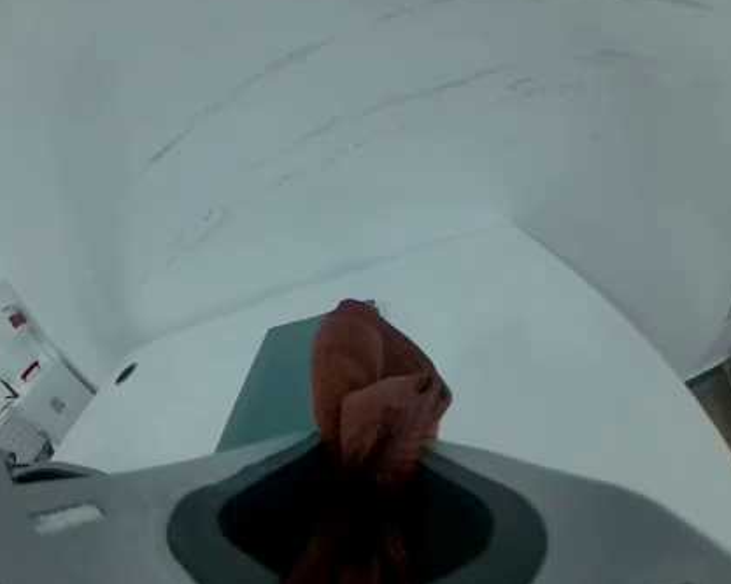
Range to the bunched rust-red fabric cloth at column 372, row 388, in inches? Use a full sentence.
The bunched rust-red fabric cloth at column 372, row 388 sits 3.7 inches from the camera.
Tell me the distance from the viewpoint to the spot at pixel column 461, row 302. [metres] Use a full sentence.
The camera is separated from the spot at pixel column 461, row 302 by 0.265 metres.
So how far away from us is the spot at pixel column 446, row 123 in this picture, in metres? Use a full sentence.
Measured from the camera, the spot at pixel column 446, row 123 is 0.314 metres away.
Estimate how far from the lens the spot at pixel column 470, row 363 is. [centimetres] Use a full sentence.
From the viewpoint of this photo, the spot at pixel column 470, row 363 is 20.0 centimetres away.
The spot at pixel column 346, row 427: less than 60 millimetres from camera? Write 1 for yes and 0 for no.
0
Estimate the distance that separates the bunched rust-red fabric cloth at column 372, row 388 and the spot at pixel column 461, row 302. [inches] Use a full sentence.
Going straight from the bunched rust-red fabric cloth at column 372, row 388 to the spot at pixel column 461, row 302 covers 7.8 inches.
